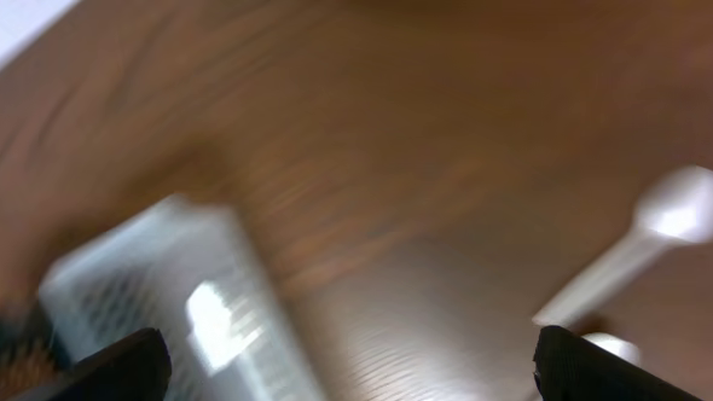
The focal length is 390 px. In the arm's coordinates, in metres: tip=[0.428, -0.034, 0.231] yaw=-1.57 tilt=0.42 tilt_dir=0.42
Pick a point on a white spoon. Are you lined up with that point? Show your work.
White spoon: pixel (684, 211)
Going straight down, the gripper lands at: (397, 244)
Error right in the picture: about 0.215 m
Error up in the picture: about 0.030 m
Picture right, in the arm's axes = (cos(yaw), sin(yaw)) = (cos(-1.57), sin(-1.57)) = (0.001, -1.000)
Picture up, in the arm's axes = (-sin(yaw), cos(yaw)) = (1.000, 0.001)
Move = error right * picture right + error up * picture up = 0.215 * (0.001, -1.000) + 0.030 * (1.000, 0.001) = (0.030, -0.215) m
New position = tip + move = (0.428, -0.034) + (0.030, -0.215) = (0.458, -0.249) m
Distance to move = sqrt(0.030^2 + (-0.215)^2) = 0.217 m
Lined up (within 0.02 m)? 0.217 >= 0.02, so no
